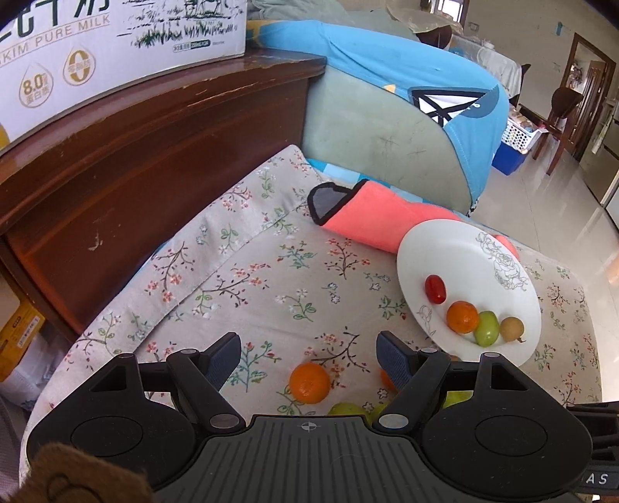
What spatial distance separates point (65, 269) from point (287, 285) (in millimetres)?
203

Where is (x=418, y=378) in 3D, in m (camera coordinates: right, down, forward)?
(0.033, 0.034, 0.080)

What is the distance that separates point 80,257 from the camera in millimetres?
176

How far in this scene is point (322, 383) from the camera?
7.69 inches

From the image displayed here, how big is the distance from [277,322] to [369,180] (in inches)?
9.12

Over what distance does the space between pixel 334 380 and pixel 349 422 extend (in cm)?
16.7

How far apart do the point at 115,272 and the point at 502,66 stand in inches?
101.48

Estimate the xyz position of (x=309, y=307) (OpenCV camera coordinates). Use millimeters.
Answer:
(-1, 36, 262)

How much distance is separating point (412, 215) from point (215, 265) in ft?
0.787

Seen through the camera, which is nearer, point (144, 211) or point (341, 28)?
point (144, 211)

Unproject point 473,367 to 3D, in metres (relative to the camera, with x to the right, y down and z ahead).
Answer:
(0.056, 0.035, 0.084)

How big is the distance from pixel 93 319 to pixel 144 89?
0.669 feet

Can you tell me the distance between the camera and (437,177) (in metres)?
0.410

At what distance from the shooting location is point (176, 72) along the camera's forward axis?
8.55 inches

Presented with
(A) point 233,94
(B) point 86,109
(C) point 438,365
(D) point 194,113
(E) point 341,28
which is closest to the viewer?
(C) point 438,365

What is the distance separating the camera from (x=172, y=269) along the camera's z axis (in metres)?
0.243

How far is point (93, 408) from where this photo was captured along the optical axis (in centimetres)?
5.4

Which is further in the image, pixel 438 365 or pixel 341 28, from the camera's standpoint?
pixel 341 28

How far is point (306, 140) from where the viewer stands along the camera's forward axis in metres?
0.475

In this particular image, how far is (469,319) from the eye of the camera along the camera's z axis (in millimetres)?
237

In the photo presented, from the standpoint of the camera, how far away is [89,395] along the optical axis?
0.059 metres

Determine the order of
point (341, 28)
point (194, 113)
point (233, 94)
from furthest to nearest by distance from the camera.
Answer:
point (341, 28) → point (233, 94) → point (194, 113)

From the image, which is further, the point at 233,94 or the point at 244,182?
the point at 244,182
